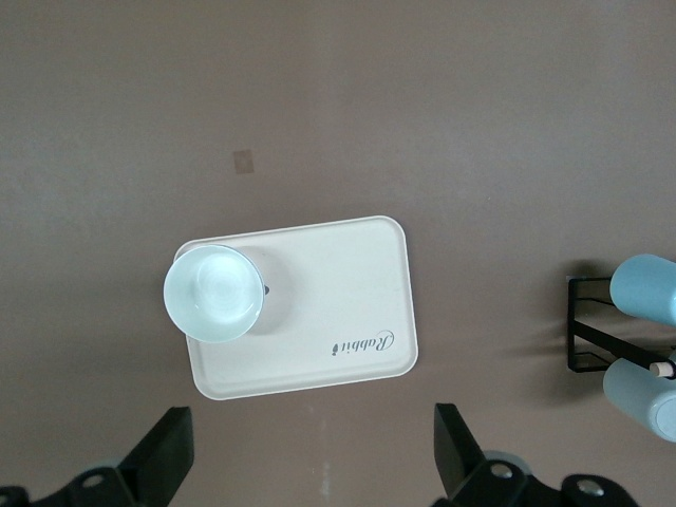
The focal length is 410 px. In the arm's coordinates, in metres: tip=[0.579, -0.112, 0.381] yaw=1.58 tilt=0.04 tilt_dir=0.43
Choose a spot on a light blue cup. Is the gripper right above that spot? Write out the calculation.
Light blue cup: at (214, 287)
Going straight down, the gripper lands at: (329, 269)
Error right in the image ≈ -0.148 m
Error up in the image ≈ -0.019 m
Image right, in the arm's axes = (cos(yaw), sin(yaw)) = (cos(1.58), sin(1.58)) = (-0.009, 1.000)
Image up, in the arm's axes = (-sin(yaw), cos(yaw)) = (-1.000, -0.009)
Move = error right × image right + error up × image up = -0.148 × (-0.009, 1.000) + (-0.019) × (-1.000, -0.009) = (0.020, -0.148) m
New position = tip + move = (0.579, -0.112) + (0.020, -0.148) = (0.599, -0.260) m
Distance to move = √(0.020² + (-0.148)²) = 0.149 m
Lined up (within 0.02 m)? 0.149 ≥ 0.02, so no
